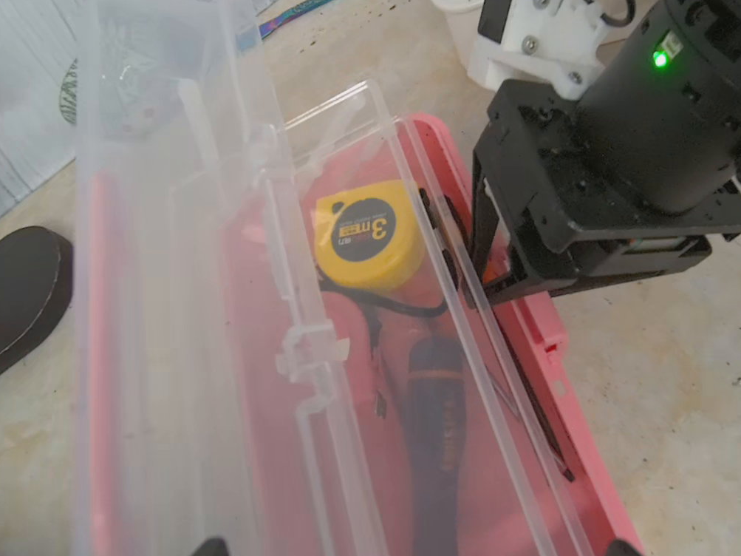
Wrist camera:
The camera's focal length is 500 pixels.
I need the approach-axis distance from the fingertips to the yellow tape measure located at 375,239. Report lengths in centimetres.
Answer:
16.2 cm ahead.
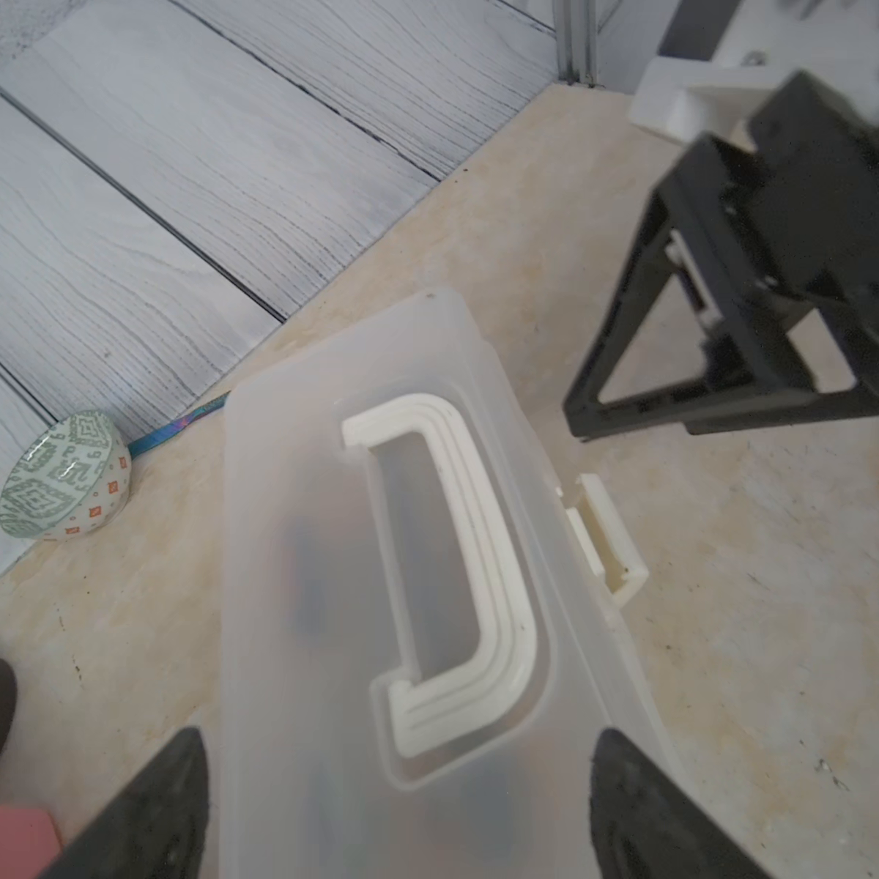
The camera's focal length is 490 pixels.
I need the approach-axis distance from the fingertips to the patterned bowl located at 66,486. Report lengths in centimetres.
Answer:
29.0 cm ahead.
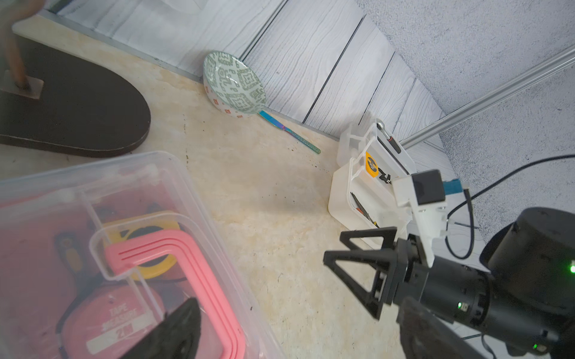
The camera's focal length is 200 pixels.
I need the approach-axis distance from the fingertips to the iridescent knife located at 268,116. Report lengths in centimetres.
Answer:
42.2 cm ahead.
